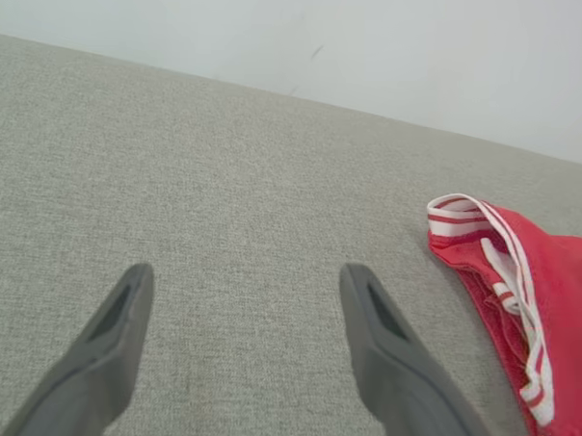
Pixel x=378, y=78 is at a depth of 26.1 inches.
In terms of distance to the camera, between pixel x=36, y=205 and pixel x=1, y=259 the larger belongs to pixel x=36, y=205.
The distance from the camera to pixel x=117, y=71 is 15.0 inches.
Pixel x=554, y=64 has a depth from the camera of 27.6 inches.
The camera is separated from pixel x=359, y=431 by 7.8 inches.
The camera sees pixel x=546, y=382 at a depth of 8.6 inches.
